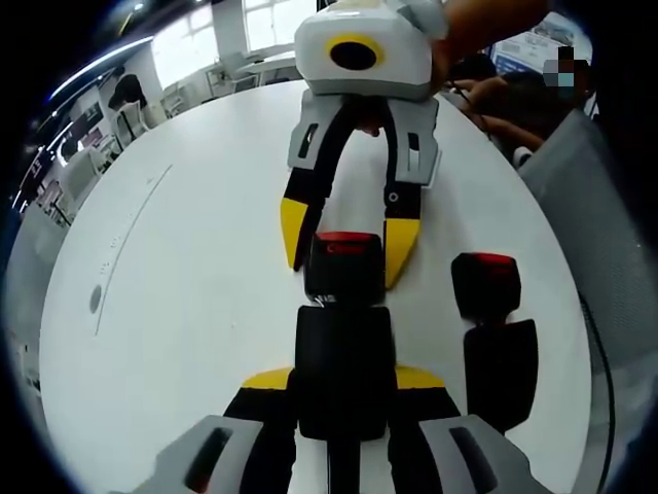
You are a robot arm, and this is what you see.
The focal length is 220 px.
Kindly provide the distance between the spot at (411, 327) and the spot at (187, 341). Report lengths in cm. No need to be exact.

16 cm

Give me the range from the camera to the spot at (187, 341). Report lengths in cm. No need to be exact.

13 cm

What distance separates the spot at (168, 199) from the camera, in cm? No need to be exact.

21 cm

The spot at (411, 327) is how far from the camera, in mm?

134 mm

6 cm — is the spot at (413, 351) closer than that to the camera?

no

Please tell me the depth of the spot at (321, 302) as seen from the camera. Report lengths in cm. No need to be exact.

13 cm

